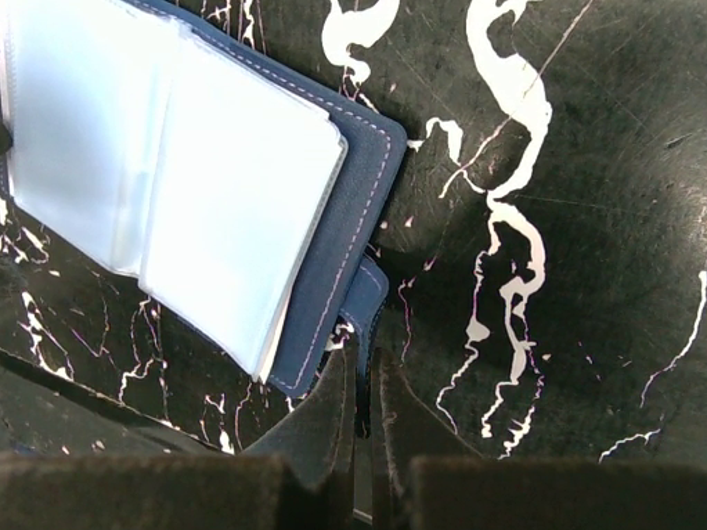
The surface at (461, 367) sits 6.8 in from the camera.
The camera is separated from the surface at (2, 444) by 13.4 in.
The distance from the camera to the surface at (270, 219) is 6.5 in.
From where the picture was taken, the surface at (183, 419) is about 9.8 in away.
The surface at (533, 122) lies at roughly 5.4 in from the camera.
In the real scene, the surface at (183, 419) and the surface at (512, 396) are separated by 6.1 in, point to point.
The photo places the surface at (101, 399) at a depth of 11.0 in.
